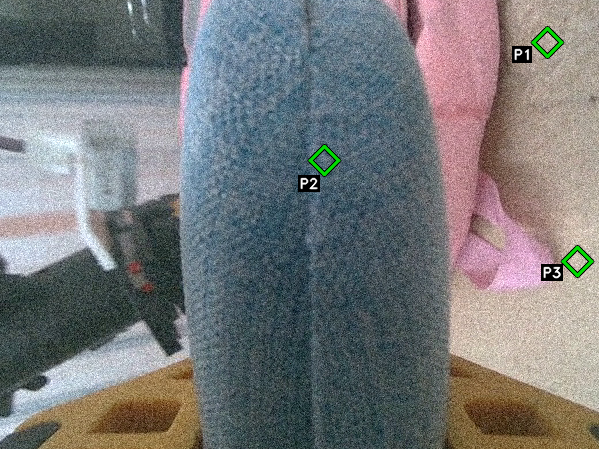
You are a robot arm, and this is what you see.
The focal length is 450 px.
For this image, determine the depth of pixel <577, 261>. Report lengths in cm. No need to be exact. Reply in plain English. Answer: That's 20cm.
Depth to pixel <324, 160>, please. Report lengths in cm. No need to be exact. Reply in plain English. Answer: The camera is 5cm from pixel <324, 160>.
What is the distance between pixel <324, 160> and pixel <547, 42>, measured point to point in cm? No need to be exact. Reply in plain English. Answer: Somewhere around 20cm.
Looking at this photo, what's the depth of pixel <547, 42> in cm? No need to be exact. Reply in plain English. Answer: About 20cm.
